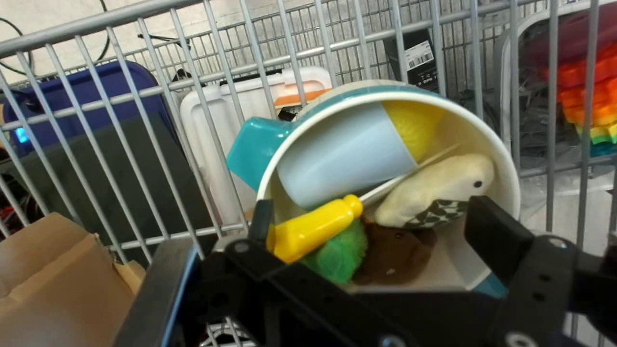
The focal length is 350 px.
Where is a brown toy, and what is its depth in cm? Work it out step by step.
Location: (399, 251)
Edge pixels: (366, 253), (428, 261)
Span in pixels = sqrt((428 - 366)^2 + (261 - 253)^2) = 63 px
Actual span: about 3.6 cm
Depth = focal length * actual span / span in pixels = 350 * 3.6 / 63 = 20.0 cm
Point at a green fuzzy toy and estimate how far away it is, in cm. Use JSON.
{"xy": [335, 260], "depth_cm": 18.9}
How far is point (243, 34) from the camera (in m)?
0.85
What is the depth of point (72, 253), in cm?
24.7
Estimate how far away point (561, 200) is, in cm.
68.3
